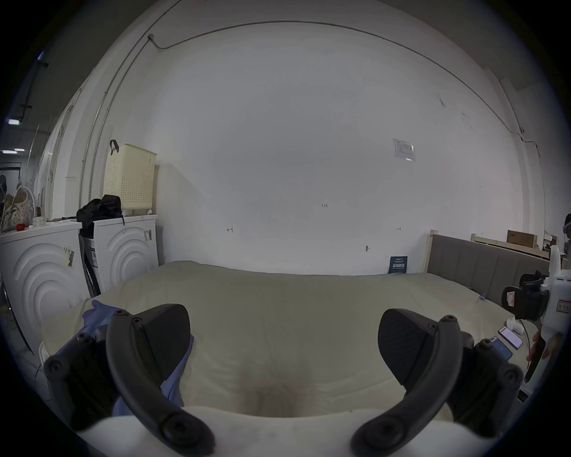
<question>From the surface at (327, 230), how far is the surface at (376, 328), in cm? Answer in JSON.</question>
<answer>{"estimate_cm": 72}</answer>
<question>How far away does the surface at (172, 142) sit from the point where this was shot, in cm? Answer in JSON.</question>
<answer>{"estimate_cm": 107}</answer>
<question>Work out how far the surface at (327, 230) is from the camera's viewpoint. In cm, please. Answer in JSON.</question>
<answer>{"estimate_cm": 111}</answer>
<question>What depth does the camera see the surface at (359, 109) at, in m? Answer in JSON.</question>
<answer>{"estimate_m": 1.01}</answer>
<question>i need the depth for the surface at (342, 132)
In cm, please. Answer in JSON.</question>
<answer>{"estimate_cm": 104}</answer>
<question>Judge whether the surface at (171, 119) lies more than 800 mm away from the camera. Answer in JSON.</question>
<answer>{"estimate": true}</answer>
